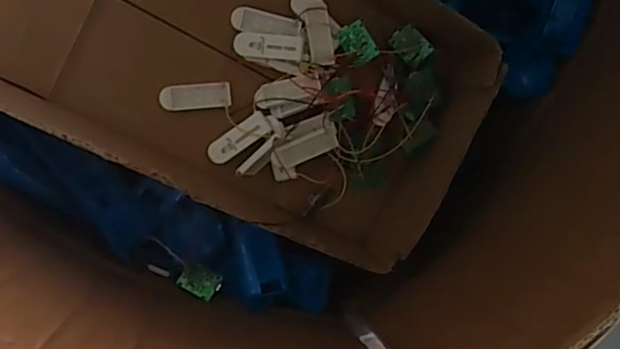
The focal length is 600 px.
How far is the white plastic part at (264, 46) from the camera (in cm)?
52.4
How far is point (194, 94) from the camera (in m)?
0.52
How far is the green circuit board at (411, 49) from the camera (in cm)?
54.6
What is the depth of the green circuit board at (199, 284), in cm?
54.1
